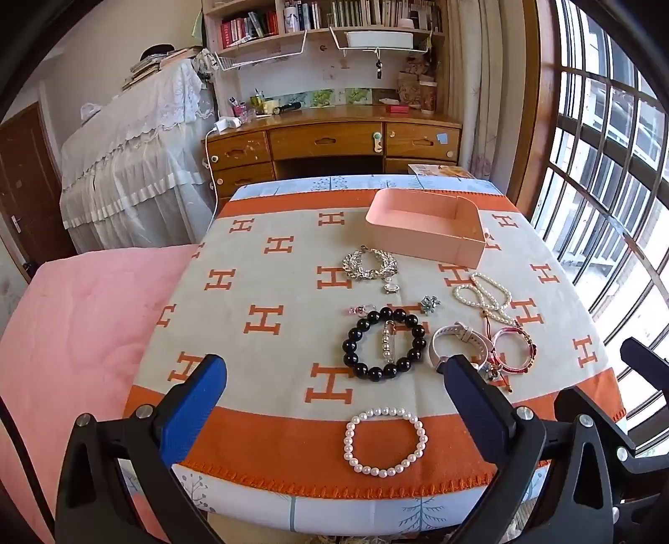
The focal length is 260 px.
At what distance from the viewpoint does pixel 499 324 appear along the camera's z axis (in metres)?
0.270

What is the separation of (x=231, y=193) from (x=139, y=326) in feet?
2.973

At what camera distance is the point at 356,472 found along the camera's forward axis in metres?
0.182

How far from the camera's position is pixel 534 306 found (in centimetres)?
28.0

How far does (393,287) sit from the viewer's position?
0.326 m

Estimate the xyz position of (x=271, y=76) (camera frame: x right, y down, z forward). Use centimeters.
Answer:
(-37.0, -124.1, 113.7)

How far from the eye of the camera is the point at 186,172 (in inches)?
41.39

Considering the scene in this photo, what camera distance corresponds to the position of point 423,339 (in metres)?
0.260

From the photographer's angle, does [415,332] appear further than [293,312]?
No

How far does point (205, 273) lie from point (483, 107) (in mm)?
1143

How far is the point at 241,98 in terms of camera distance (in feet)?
3.964

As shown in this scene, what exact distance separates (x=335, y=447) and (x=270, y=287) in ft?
0.735

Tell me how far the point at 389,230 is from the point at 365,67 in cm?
138.1

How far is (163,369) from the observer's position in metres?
0.264

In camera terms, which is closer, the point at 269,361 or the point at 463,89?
the point at 269,361

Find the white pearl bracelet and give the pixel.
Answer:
[386, 442]

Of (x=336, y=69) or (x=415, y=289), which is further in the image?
(x=336, y=69)

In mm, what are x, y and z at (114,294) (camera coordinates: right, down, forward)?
(-649, 31, 561)
